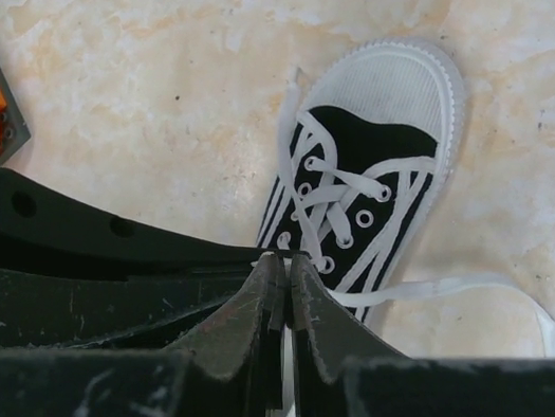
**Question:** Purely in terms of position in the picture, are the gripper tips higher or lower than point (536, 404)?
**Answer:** higher

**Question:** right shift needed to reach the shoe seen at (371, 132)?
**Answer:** yes

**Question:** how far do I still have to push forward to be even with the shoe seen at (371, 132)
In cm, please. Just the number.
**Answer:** 9.9

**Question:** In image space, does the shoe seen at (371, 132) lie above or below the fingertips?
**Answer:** above

